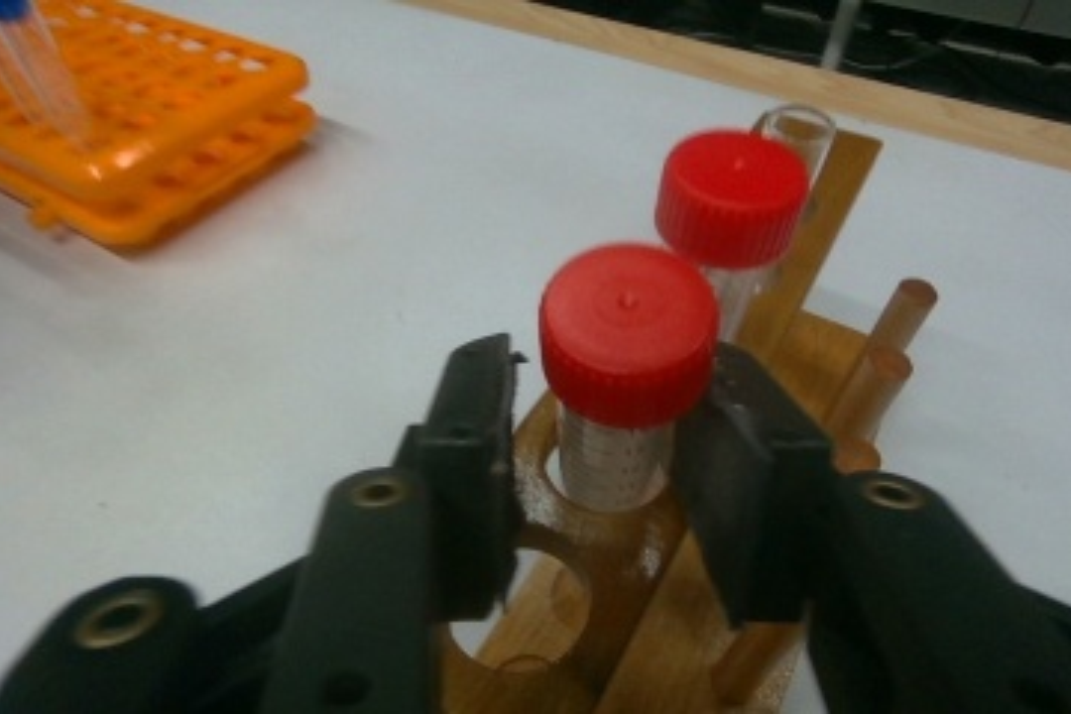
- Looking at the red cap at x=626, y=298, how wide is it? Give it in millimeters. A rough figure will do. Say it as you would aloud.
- Sixteen millimetres
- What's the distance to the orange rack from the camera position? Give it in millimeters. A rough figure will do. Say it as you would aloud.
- Two hundred eighty-two millimetres
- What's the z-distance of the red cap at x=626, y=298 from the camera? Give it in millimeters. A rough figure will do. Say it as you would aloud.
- Sixty-two millimetres
